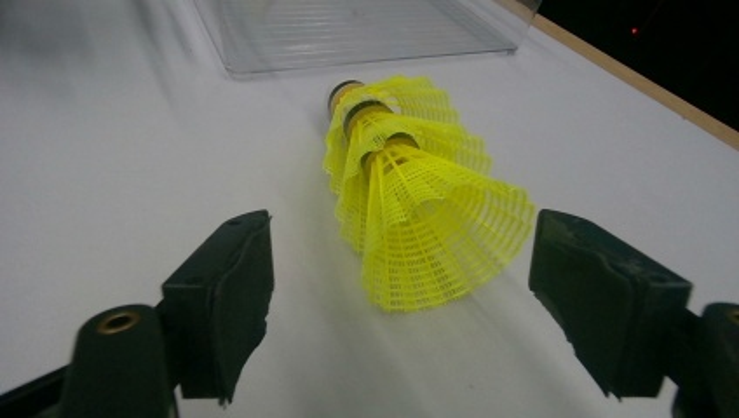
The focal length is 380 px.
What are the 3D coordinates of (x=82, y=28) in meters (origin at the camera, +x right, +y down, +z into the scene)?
(-0.187, -0.118, 0.245)

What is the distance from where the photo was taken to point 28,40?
0.743 feet

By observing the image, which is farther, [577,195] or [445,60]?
[445,60]

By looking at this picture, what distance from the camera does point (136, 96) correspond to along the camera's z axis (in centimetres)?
21.0

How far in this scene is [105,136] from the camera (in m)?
0.18

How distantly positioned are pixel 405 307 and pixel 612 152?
0.20m

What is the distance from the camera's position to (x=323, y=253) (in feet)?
0.53

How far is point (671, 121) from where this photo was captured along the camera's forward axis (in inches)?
11.91

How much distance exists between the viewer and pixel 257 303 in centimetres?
8.1

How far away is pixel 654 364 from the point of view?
66mm

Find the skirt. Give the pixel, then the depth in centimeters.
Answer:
(436, 235), 16.9 centimeters

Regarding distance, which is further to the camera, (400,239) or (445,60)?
(445,60)

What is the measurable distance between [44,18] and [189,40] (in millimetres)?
89

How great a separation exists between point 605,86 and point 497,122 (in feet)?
0.47

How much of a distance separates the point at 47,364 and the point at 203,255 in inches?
3.64

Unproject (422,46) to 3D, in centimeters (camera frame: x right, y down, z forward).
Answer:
(4.1, -12.5, 28.9)

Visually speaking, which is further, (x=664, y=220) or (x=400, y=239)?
(x=664, y=220)

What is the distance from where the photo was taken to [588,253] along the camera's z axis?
0.07 metres
